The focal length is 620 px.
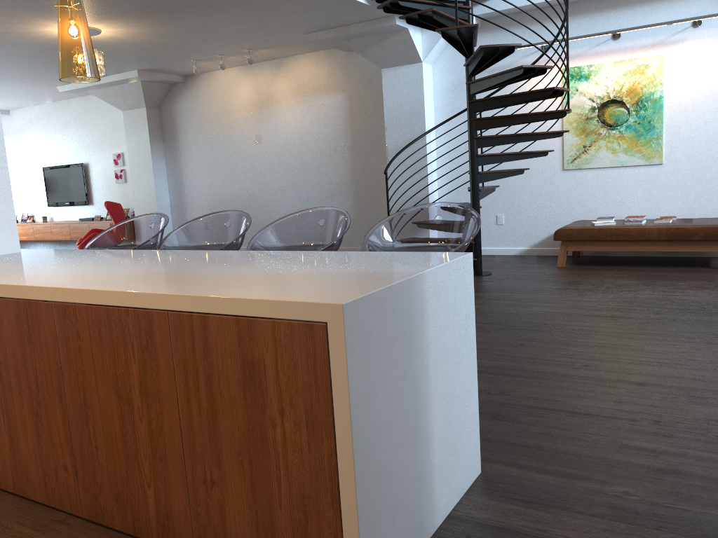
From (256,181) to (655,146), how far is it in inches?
231

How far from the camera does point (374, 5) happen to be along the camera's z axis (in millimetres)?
6895

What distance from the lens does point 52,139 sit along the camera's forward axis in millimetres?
12553

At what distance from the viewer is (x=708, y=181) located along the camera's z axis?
686 centimetres

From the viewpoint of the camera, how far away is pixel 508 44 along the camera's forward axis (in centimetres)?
554

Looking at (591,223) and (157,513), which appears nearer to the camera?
(157,513)

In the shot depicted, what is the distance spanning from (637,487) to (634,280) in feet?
13.5

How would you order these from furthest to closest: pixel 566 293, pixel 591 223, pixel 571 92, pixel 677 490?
pixel 571 92 > pixel 591 223 > pixel 566 293 > pixel 677 490

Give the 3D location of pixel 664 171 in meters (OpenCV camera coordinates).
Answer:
(3.47, -1.10, 7.07)

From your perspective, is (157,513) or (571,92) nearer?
(157,513)

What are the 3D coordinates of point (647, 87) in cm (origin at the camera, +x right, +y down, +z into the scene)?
(325, -204, 701)

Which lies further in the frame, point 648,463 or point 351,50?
point 351,50

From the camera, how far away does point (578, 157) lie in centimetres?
750

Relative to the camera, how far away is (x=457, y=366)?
217 cm

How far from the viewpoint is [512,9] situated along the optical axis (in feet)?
24.3

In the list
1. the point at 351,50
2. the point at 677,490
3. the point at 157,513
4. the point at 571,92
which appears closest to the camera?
the point at 157,513

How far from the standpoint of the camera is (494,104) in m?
6.34

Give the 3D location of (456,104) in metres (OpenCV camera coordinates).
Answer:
(1.28, -2.16, 8.18)

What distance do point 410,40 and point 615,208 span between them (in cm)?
324

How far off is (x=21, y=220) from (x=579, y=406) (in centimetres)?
1326

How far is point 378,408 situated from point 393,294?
313 mm

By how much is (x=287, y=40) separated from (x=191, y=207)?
382cm

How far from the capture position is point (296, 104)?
9449 mm
